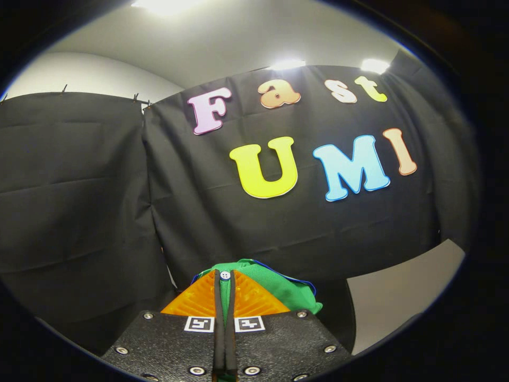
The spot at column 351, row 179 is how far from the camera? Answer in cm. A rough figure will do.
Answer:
75
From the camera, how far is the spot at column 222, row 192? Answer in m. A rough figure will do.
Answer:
0.82
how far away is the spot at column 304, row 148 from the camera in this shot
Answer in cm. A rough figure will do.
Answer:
83
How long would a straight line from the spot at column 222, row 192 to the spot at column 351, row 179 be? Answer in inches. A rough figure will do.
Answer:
25
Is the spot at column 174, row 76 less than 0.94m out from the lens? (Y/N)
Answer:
N
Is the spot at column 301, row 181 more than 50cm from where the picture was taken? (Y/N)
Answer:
Y
